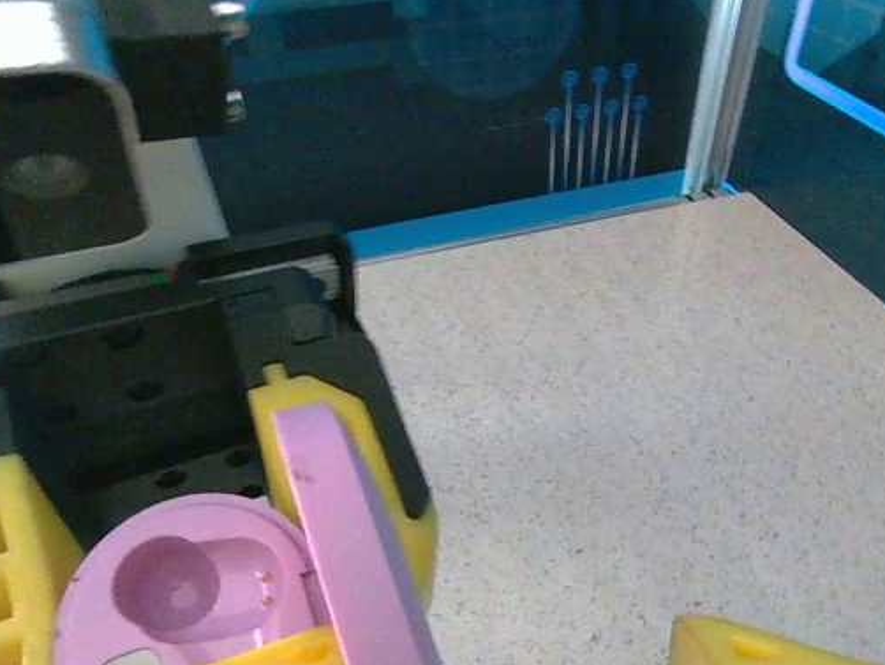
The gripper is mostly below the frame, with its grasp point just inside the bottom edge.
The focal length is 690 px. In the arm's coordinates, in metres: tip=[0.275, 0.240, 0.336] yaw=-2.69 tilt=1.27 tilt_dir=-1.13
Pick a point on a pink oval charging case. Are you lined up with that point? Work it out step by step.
Pink oval charging case: at (205, 577)
Where the gripper would land, going straight down: below the picture
Offset right in the picture ≈ -0.052 m
Offset up in the picture ≈ 0.016 m
Picture right, in the arm's axes = (cos(yaw), sin(yaw)) = (cos(-2.69), sin(-2.69)) = (-0.900, -0.436)
Picture up, in the arm's axes = (-sin(yaw), cos(yaw)) = (0.436, -0.900)
Move = offset right × picture right + offset up × picture up = -0.052 × (-0.900, -0.436) + 0.016 × (0.436, -0.900) = (0.054, 0.008) m
New position = tip + move = (0.275, 0.240) + (0.054, 0.008) = (0.329, 0.248) m
Distance to move = √(0.054² + 0.008²) = 0.055 m
Lined up (within 0.02 m)? 0.055 ≥ 0.02, so no
